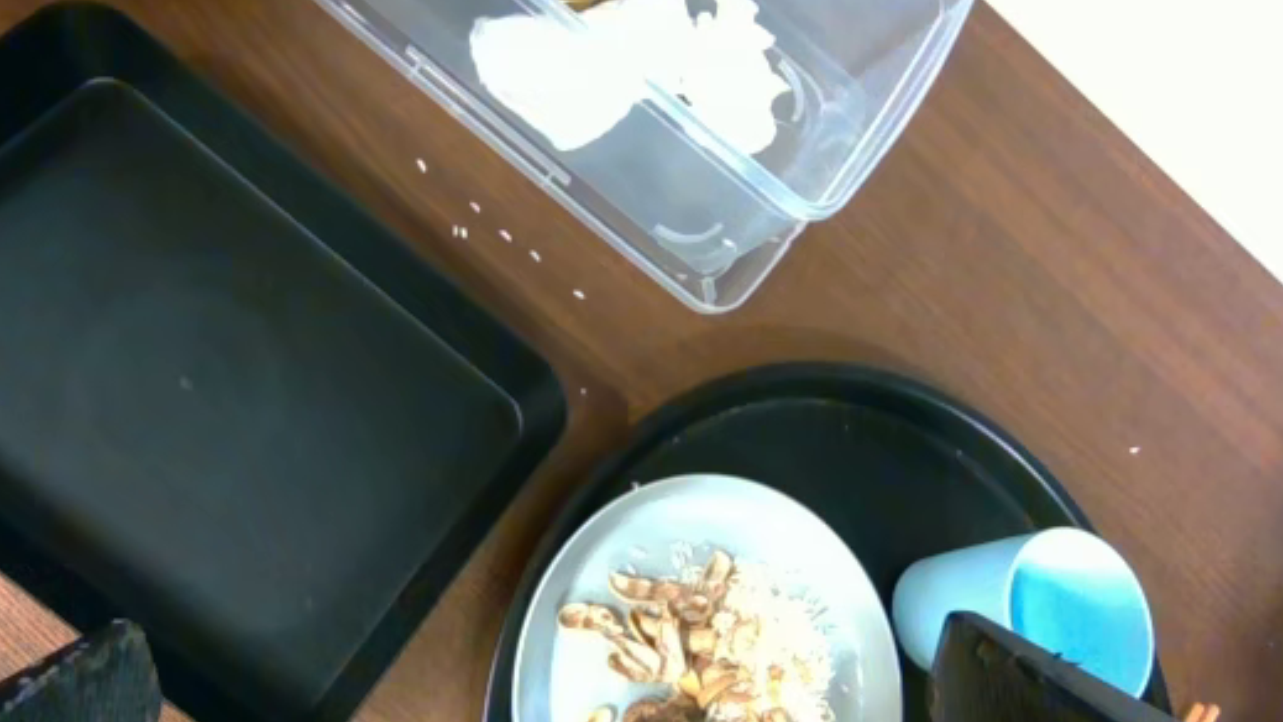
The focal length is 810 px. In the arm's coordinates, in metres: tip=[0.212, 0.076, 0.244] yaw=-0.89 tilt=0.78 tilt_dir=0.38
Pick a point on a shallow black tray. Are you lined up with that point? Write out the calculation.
Shallow black tray: pixel (100, 327)
Where the gripper would land if lowered straight down: (370, 619)
Offset right in the picture ≈ -0.117 m
Offset up in the picture ≈ 0.114 m
Picture right, in the arm's axes = (cos(yaw), sin(yaw)) = (cos(-0.89), sin(-0.89)) = (0.629, -0.777)
Picture up, in the arm's axes = (-sin(yaw), cos(yaw)) = (0.777, 0.629)
Move = offset right × picture right + offset up × picture up = -0.117 × (0.629, -0.777) + 0.114 × (0.777, 0.629) = (0.015, 0.163) m
Target = tip + move = (0.212, 0.076) + (0.015, 0.163) = (0.227, 0.239) m
Length of the move = √(0.015² + 0.163²) = 0.164 m
Lined up (within 0.02 m)? 0.164 ≥ 0.02, so no
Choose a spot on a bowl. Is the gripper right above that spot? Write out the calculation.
Bowl: pixel (688, 515)
Where the gripper would land if lowered straight down: (370, 619)
Offset right in the picture ≈ 0.141 m
Offset up in the picture ≈ 0.047 m
Picture right, in the arm's axes = (cos(yaw), sin(yaw)) = (cos(-0.89), sin(-0.89)) = (0.629, -0.777)
Picture up, in the arm's axes = (-sin(yaw), cos(yaw)) = (0.777, 0.629)
Move = offset right × picture right + offset up × picture up = 0.141 × (0.629, -0.777) + 0.047 × (0.777, 0.629) = (0.125, -0.080) m
Target = tip + move = (0.212, 0.076) + (0.125, -0.080) = (0.337, -0.004) m
Length of the move = √(0.125² + (-0.080)²) = 0.148 m
Lined up (within 0.02 m)? 0.148 ≥ 0.02, so no
